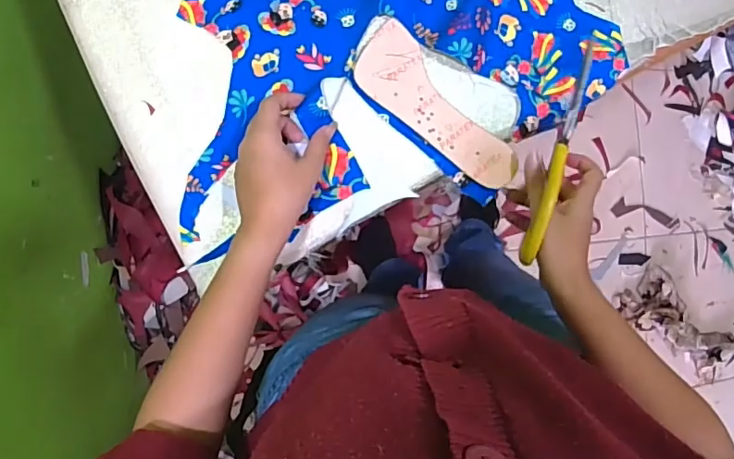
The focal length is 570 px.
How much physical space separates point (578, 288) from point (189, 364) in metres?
0.296

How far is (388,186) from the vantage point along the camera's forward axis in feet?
1.619

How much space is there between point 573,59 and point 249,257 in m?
0.336

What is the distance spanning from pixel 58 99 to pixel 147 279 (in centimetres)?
41.4

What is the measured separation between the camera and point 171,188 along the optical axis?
1.597 ft

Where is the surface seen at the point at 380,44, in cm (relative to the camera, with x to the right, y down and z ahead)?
(1.2, -16.4, 48.9)

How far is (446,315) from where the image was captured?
362 mm

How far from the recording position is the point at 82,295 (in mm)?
961

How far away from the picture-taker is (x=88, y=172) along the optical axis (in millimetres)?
1029

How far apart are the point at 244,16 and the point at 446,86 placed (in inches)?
7.63

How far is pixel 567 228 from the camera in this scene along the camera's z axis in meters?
0.439

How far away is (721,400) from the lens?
4.186ft

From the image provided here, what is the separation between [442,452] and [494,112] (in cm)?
33.6

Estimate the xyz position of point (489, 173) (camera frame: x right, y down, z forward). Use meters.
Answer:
(0.107, -0.049, 0.486)

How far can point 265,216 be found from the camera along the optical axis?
1.373 feet

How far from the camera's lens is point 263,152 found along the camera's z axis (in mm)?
432

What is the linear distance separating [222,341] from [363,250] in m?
0.841

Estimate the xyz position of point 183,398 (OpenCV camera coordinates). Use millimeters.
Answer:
(-123, 114, 358)
